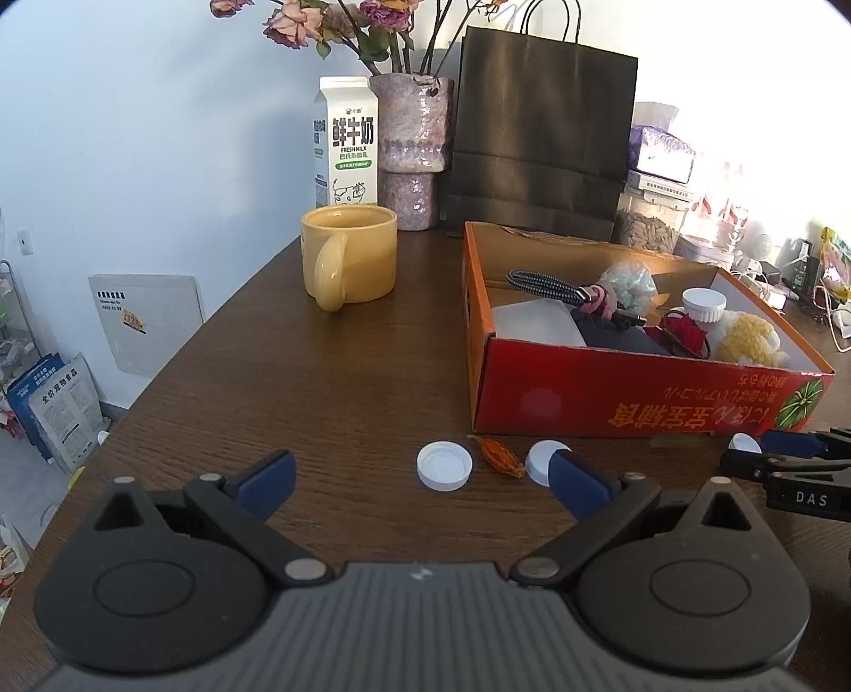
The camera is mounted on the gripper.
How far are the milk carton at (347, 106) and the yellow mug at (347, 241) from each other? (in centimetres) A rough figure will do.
approximately 25 cm
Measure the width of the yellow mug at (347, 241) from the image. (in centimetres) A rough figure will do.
approximately 9 cm
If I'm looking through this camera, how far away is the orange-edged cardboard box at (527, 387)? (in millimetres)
approximately 217 mm
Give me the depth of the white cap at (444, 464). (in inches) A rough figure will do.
approximately 8 in
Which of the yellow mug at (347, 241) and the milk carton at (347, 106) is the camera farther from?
the milk carton
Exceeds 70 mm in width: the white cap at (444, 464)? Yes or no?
no
